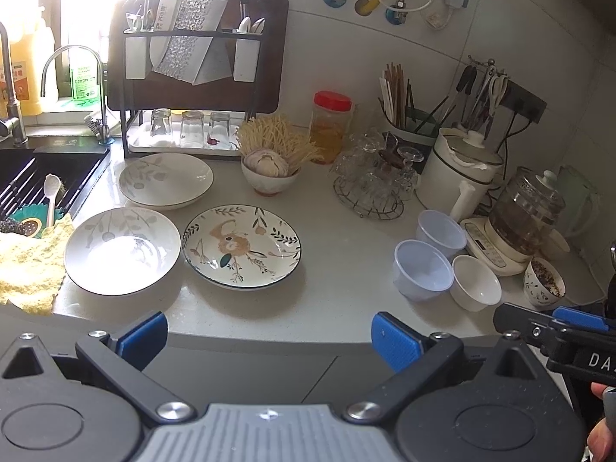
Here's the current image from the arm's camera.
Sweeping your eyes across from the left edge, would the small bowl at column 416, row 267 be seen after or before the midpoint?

after

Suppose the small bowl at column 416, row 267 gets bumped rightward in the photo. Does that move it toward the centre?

no

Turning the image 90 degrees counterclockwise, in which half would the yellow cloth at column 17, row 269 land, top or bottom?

bottom

